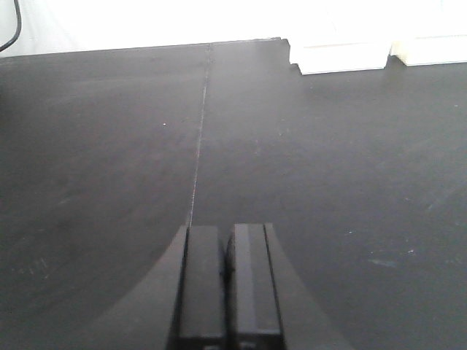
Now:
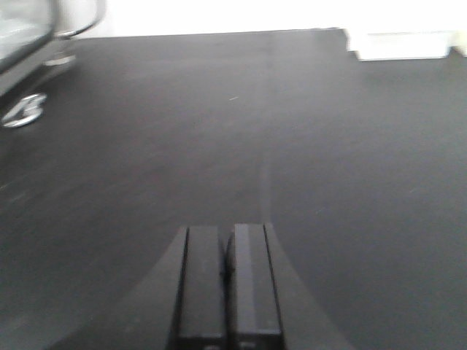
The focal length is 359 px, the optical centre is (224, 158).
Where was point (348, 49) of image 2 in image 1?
[289, 61]
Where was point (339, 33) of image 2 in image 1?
[283, 43]
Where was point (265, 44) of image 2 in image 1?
[204, 57]
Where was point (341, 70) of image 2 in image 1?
[281, 85]
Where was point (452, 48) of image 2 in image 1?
[394, 57]
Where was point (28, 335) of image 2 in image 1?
out of view
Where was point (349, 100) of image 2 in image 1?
[288, 120]
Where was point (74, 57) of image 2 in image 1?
out of view
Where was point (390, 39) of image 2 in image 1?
[330, 50]
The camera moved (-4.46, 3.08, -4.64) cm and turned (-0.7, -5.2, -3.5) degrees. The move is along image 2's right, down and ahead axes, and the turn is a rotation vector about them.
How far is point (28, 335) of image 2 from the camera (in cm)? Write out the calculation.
Match in image 1: out of view, so can't triangulate
Depth by eye: about 25.0 cm
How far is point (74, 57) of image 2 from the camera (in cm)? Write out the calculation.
Match in image 1: out of view, so can't triangulate
Depth by eye: about 73.8 cm
